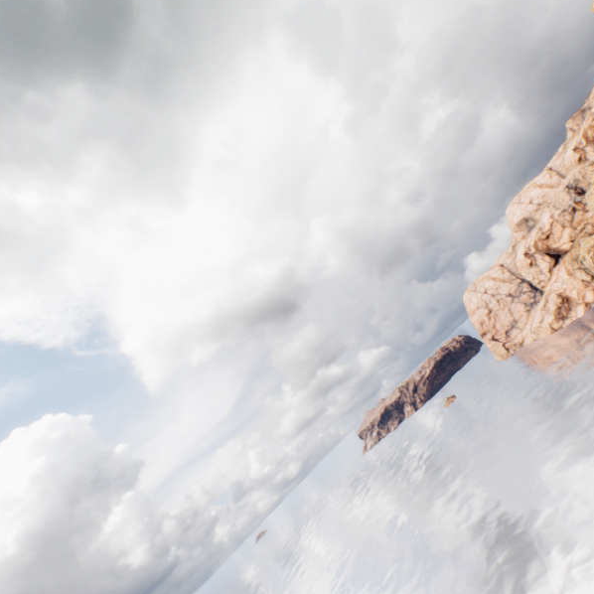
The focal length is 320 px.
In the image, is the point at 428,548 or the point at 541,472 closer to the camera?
the point at 541,472

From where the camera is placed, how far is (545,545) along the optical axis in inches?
1531

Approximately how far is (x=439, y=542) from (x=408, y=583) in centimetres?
879

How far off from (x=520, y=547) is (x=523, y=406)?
1640 inches

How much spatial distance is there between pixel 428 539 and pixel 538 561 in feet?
92.8

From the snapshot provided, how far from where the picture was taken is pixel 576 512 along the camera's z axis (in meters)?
39.3

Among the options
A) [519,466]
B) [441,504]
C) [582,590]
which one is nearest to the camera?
[582,590]

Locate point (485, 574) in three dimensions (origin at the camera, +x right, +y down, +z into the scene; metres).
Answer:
(26.09, 38.35, 42.91)

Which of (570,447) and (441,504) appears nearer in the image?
(570,447)

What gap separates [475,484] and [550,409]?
21691 mm

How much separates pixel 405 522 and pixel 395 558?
1121 cm

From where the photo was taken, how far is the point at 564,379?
6945 centimetres

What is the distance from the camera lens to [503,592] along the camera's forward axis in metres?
38.4

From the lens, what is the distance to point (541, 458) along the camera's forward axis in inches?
2109

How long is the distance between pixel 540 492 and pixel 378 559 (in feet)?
140

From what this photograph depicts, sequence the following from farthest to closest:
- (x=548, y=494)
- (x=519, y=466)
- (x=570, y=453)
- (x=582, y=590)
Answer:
(x=519, y=466), (x=570, y=453), (x=548, y=494), (x=582, y=590)

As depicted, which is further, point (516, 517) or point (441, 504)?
point (441, 504)

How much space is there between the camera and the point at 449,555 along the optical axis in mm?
52190

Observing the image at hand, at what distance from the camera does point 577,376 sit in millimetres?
66103

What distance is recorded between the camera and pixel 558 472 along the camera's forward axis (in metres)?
47.6

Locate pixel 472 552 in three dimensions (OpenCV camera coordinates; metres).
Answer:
(27.39, 39.81, 48.43)

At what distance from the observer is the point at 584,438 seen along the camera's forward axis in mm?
49117

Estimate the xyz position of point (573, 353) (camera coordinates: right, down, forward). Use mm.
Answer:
(67860, 13778, 76903)
